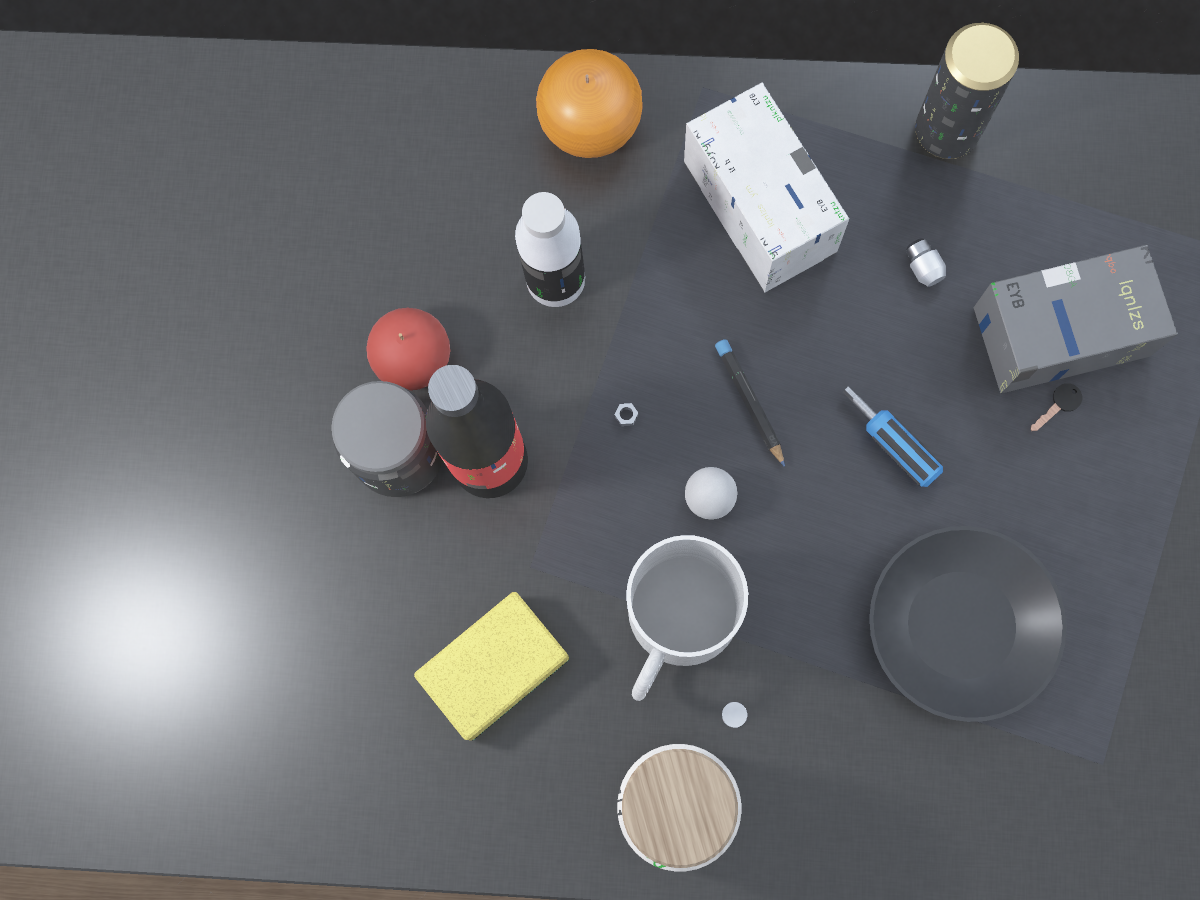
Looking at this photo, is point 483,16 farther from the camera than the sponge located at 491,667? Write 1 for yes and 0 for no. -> 1
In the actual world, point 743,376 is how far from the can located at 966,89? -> 26.8 centimeters
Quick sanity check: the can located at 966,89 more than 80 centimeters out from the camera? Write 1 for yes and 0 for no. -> 1
